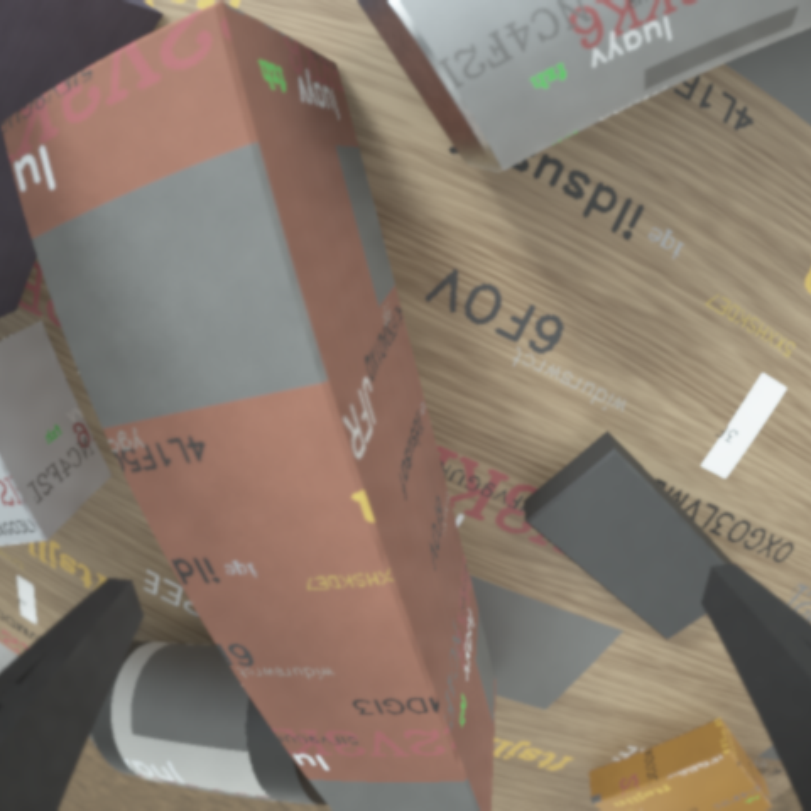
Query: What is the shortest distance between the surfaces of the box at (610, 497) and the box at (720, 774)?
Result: 76 mm
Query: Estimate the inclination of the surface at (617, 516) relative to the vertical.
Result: 90 deg
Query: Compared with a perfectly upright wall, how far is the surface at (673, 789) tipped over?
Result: 90 deg
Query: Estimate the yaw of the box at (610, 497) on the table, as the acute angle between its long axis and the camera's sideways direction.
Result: 41 deg
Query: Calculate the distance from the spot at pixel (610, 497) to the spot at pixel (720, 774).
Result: 158 mm
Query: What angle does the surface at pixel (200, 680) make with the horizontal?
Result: 82 deg
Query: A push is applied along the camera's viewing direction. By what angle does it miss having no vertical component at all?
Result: 64 deg
